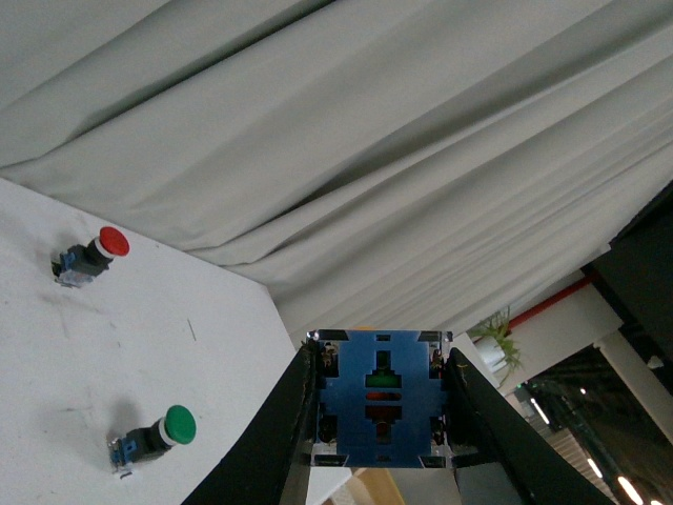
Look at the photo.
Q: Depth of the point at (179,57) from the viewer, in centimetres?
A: 40.2
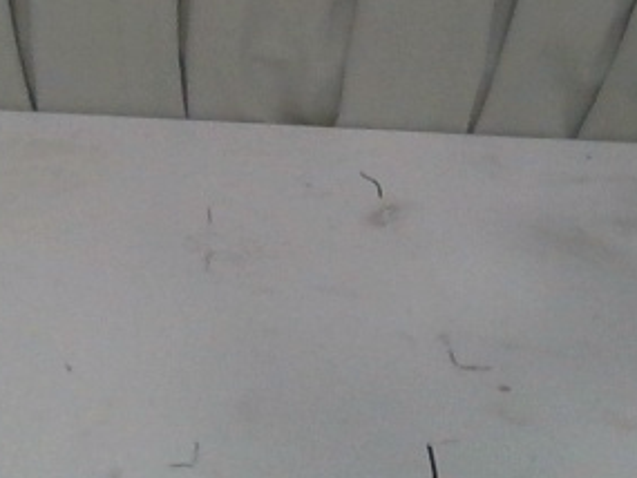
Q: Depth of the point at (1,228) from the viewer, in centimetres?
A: 55.9
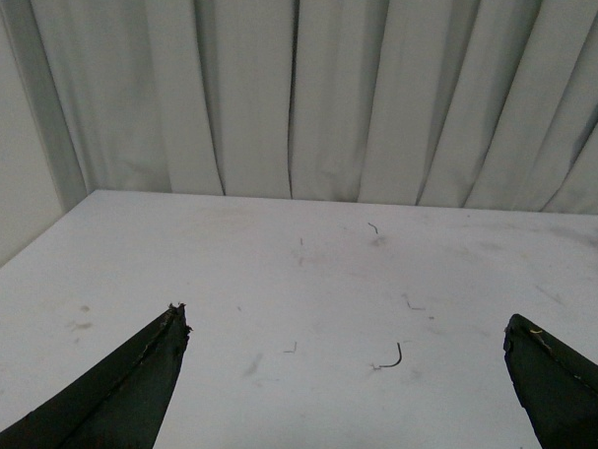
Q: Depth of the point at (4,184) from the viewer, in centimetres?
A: 52.7
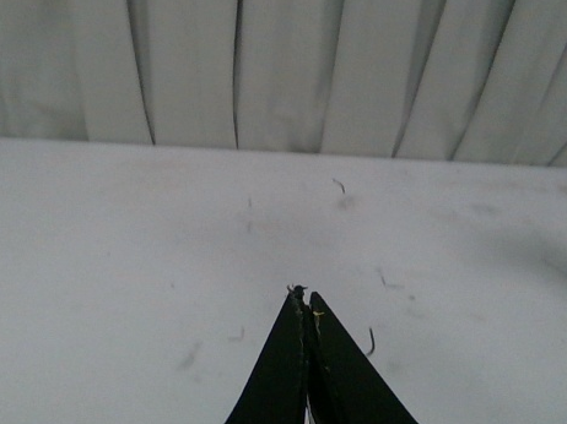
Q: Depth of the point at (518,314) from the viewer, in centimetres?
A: 48.0
